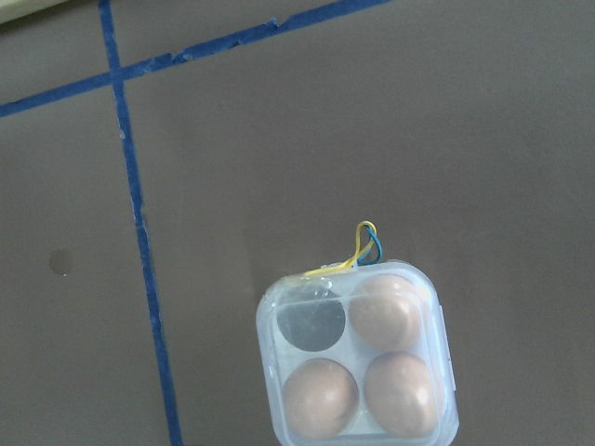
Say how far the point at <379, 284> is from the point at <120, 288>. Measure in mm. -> 206 mm
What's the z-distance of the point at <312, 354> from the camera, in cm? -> 26.9 cm
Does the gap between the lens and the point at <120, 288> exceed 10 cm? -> Yes
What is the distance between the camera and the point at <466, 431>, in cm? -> 27.3 cm
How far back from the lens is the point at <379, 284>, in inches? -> 9.5 in
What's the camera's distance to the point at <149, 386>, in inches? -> 13.0 in
